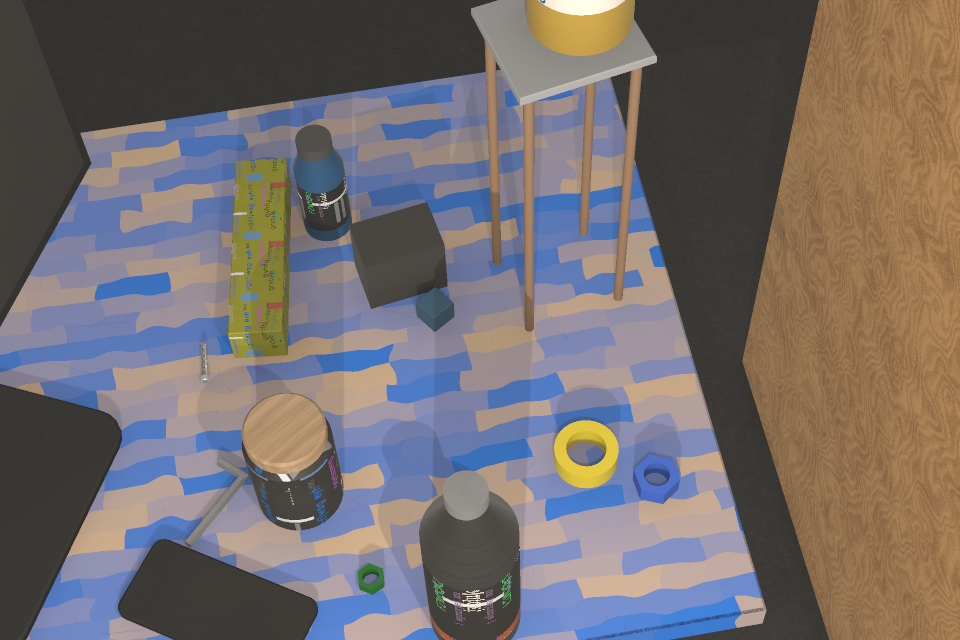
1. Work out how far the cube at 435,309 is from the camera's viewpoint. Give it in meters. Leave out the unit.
1.32
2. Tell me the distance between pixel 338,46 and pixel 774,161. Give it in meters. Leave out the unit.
0.68
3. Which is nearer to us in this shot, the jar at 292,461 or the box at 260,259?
jar
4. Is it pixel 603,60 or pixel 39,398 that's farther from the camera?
pixel 39,398
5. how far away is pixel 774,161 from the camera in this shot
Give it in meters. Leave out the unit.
2.25
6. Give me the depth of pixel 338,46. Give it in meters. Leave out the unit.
2.39
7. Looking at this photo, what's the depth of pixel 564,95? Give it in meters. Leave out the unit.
1.48
